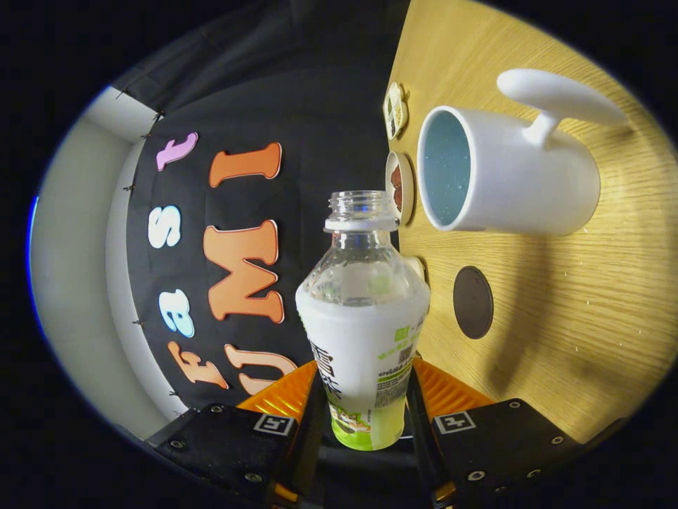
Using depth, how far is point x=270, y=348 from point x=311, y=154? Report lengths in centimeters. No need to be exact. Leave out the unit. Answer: 69
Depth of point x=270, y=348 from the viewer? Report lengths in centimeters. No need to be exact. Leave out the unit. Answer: 65
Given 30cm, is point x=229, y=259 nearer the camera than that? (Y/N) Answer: N
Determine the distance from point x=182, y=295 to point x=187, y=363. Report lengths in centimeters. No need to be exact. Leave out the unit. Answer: 35
